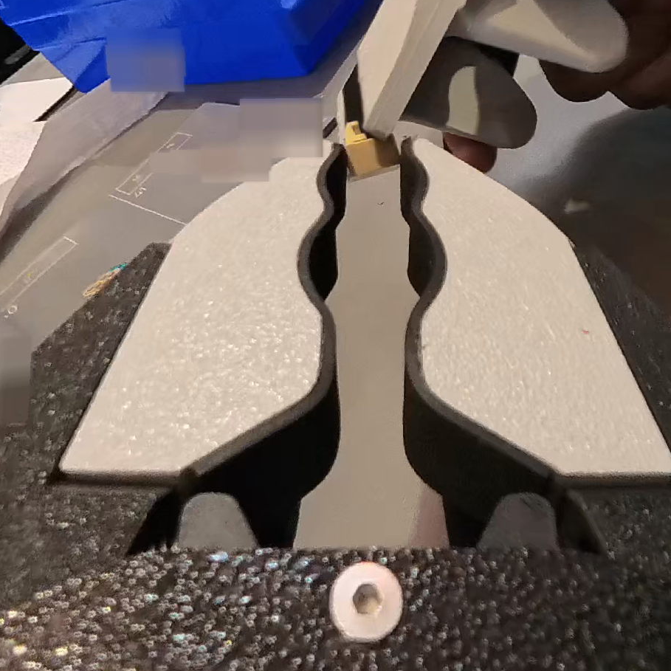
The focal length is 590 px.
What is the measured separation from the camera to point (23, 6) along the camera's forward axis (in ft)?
1.364

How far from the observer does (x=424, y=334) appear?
80 mm

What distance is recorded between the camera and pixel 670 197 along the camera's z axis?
0.647 ft

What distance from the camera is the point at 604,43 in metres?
0.130

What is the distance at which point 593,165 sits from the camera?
0.723 ft

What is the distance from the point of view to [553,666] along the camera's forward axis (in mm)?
52

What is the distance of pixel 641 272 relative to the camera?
189mm

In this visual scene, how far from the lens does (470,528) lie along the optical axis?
0.174 m
